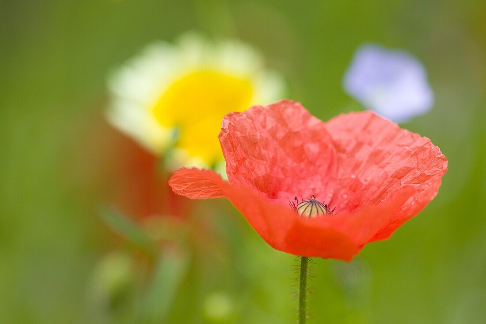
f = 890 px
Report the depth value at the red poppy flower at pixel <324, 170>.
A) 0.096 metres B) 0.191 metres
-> B) 0.191 metres
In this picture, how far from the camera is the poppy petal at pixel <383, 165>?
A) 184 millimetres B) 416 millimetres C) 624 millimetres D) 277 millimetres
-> A) 184 millimetres
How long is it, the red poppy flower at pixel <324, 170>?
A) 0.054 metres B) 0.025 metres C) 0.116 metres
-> A) 0.054 metres
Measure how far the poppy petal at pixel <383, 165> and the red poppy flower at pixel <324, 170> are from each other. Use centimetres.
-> 1.3 centimetres
